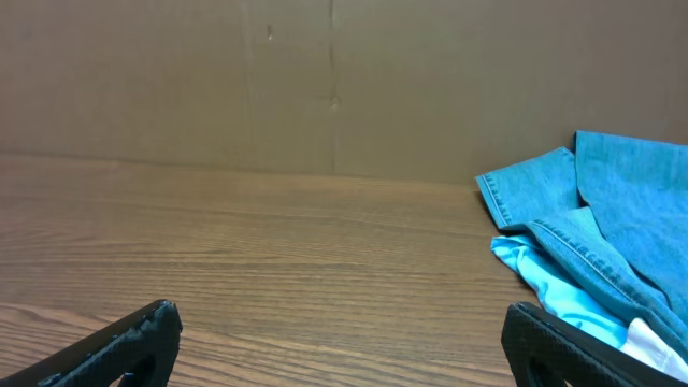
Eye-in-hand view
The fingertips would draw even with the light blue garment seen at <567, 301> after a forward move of 8 inches.
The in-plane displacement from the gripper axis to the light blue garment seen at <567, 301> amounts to 9 inches right and 7 inches down.
